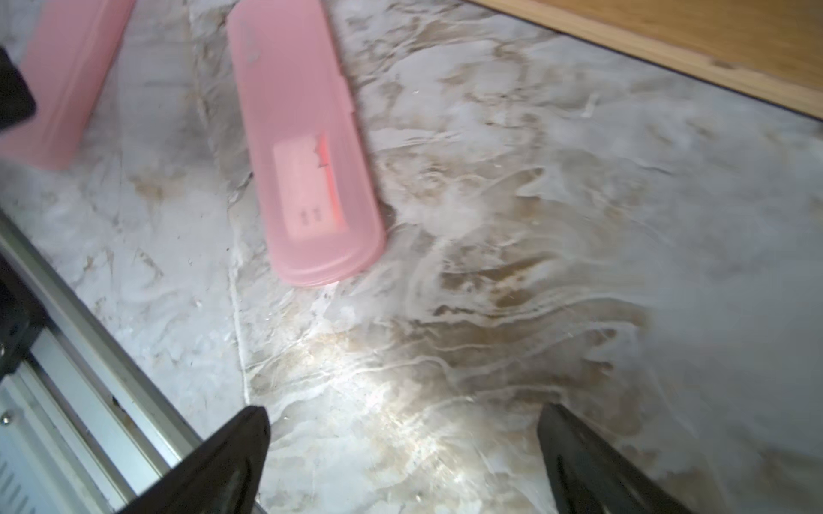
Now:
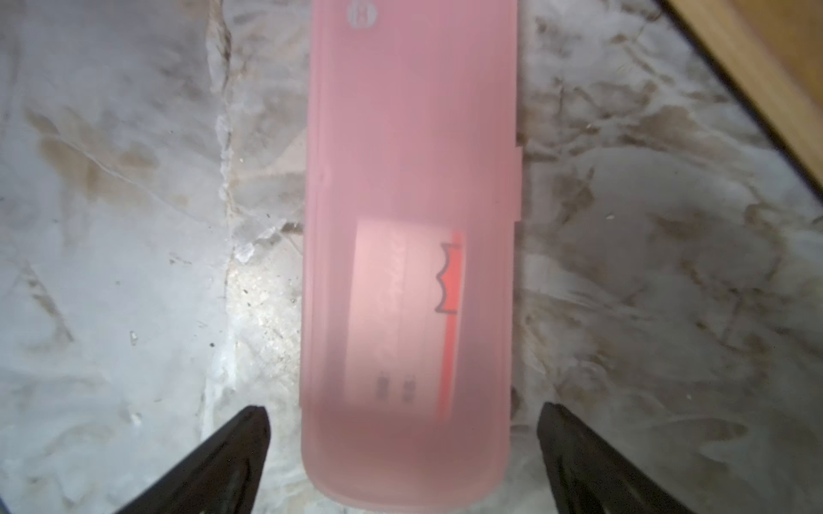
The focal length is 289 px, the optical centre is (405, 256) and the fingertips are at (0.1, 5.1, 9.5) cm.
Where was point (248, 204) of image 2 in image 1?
[231, 171]
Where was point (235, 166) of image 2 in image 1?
[221, 157]
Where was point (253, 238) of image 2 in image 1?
[236, 187]
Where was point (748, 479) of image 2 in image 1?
[556, 198]
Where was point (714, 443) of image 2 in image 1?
[524, 186]
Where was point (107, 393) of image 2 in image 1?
[183, 295]
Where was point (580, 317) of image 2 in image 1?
[416, 151]
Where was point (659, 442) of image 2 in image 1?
[489, 200]
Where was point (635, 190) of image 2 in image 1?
[425, 72]
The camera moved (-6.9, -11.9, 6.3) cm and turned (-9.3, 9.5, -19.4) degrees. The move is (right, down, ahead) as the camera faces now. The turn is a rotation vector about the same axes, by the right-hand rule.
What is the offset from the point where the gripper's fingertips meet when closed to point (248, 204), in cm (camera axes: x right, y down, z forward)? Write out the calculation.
Same point in image 1: (231, 171)
Lens distortion: small
With the camera's turn undone = (231, 171) rotated by (9.3, -9.5, 19.4) degrees = (196, 28)
Parallax in y = 28 - 204 = -176 px
Pixels from centre = 28 - 256 = -228 px
Depth = (focal length × move down - pixels from centre × move ahead) / parallax = (289 × (-11.9) - (-228) × 6.3) / (-176) = (-3439.1 - (-1436.4)) / (-176) = -2002.7 / (-176) = 11.4 cm
Right of the camera ≈ -6.2 cm
Down from the camera ≈ -1.9 cm
From the fingertips = (right, down, depth) - fingertips = (-6.2, -1.9, 11.4) - (0.1, 5.1, 9.5) = (-6.3, -7.0, 1.9) cm
Would the fingertips close on that exact spot? no
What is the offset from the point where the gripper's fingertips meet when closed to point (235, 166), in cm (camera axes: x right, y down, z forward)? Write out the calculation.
Same point in image 1: (221, 157)
Lens distortion: small
With the camera's turn undone = (221, 157) rotated by (9.3, -9.5, 19.4) degrees = (188, 4)
Parallax in y = 4 - 166 = -162 px
Pixels from centre = 4 - 256 = -252 px
Depth = (focal length × move down - pixels from centre × move ahead) / parallax = (289 × (-11.9) - (-252) × 6.3) / (-162) = (-3439.1 - (-1587.6)) / (-162) = -1851.5 / (-162) = 11.4 cm
Right of the camera ≈ -6.7 cm
Down from the camera ≈ -3.3 cm
From the fingertips = (right, down, depth) - fingertips = (-6.7, -3.3, 11.4) - (0.1, 5.1, 9.5) = (-6.8, -8.4, 1.9) cm
Would the fingertips close on that exact spot? no
